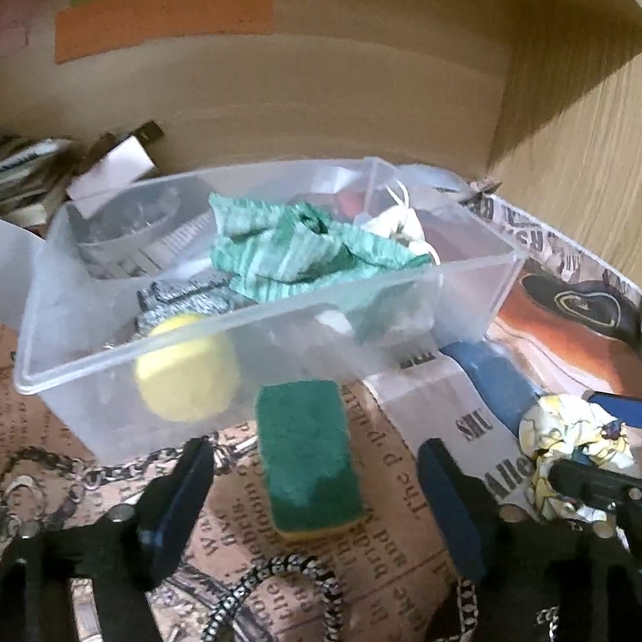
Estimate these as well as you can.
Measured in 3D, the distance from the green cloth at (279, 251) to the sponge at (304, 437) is 8.6 cm.
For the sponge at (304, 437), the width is 3.2 cm.
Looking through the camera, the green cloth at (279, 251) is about 15.7 cm away.
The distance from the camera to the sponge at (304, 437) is 12.9 cm.
